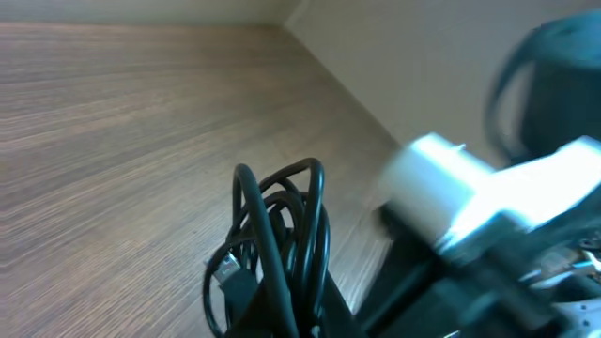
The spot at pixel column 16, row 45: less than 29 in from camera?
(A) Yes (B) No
(A)
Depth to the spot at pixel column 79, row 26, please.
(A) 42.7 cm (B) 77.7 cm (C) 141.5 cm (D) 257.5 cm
(A)
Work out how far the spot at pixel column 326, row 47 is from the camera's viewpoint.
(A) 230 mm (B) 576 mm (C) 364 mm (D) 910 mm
(D)
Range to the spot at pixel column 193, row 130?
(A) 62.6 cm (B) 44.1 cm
(B)
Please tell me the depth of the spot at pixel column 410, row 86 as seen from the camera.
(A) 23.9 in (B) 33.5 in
(B)
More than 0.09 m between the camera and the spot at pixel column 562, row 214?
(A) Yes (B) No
(A)
